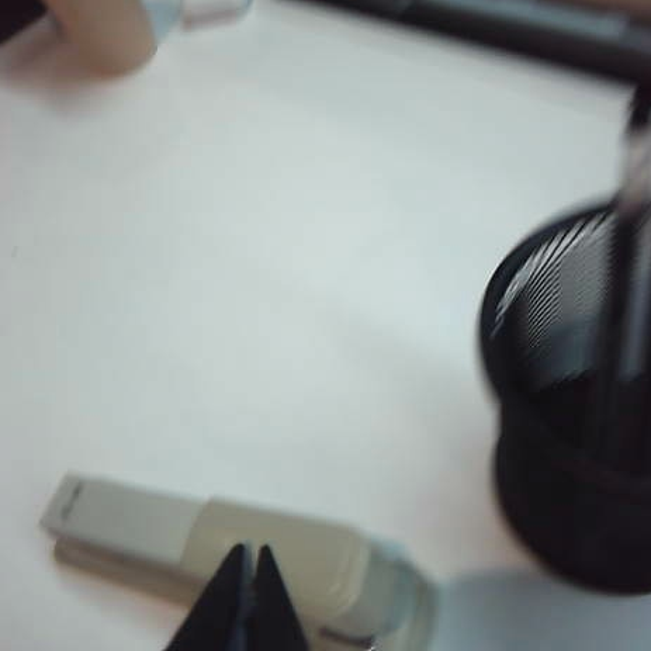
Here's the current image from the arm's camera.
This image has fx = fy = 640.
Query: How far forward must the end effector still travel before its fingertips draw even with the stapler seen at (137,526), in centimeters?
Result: 9.6 centimeters
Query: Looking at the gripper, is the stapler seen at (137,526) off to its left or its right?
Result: left
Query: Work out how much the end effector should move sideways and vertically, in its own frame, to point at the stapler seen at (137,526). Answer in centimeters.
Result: 5.7 centimeters to the left; 10.8 centimeters down
